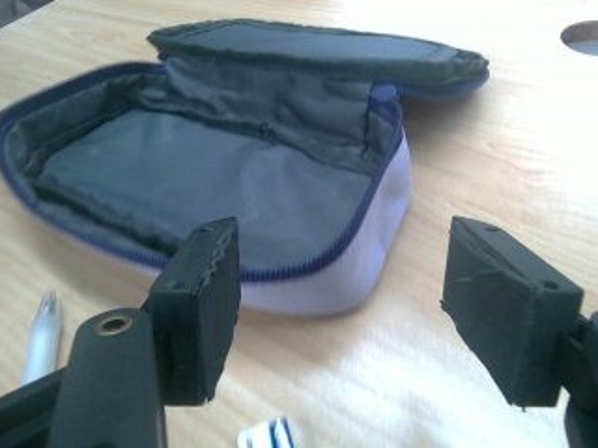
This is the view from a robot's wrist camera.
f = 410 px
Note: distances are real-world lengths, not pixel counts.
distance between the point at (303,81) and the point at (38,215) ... 15 centimeters
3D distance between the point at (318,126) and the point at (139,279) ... 12 centimeters
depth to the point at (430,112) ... 24 centimeters
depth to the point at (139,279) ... 20 centimeters
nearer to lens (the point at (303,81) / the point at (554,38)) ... the point at (303,81)
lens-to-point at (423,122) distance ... 24 centimeters
